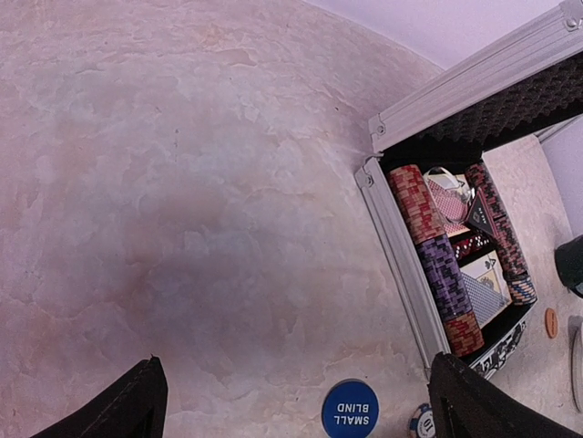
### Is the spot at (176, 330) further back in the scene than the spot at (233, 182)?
nope

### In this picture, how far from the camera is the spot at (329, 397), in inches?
8.0

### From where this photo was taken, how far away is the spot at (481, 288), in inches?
11.0

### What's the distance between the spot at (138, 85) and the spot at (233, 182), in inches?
4.9

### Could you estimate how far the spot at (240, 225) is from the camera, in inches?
9.1

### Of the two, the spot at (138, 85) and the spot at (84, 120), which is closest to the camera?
spot at (84, 120)

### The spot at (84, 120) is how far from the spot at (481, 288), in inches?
15.3

